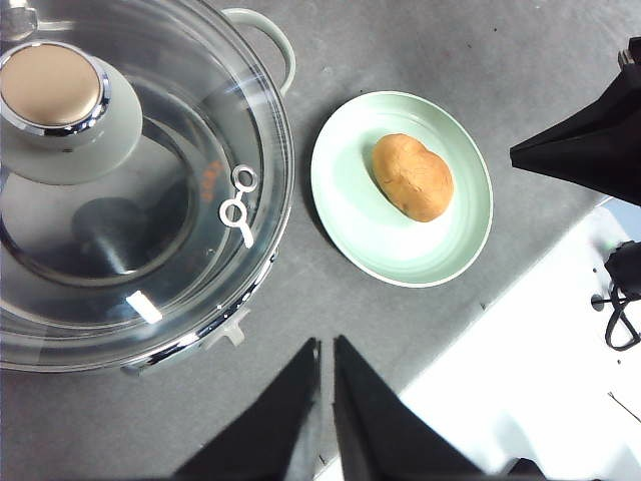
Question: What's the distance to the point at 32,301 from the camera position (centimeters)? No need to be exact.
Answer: Close to 30 cm.

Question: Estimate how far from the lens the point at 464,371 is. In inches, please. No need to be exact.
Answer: It's about 18 in away.

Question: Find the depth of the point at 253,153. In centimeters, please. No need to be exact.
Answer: Approximately 31 cm.

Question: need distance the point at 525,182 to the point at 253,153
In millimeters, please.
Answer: roughly 362 mm

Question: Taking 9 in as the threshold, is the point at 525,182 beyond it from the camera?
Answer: yes

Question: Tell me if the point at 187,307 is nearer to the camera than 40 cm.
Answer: yes

